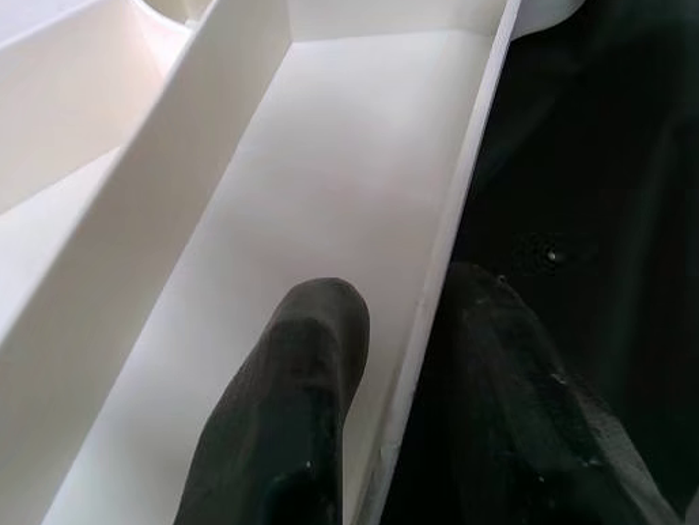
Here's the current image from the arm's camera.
For point (98, 121) versus point (186, 362), the deeper object is point (98, 121).
For point (229, 426) versus point (676, 79), the deeper object is point (676, 79).
For point (442, 93) versus point (556, 279), the deeper object is point (442, 93).
Looking through the camera, point (371, 4) is about 0.164 meters away.
The straight-line distance between point (556, 279) and point (186, 362) is 0.085 meters.
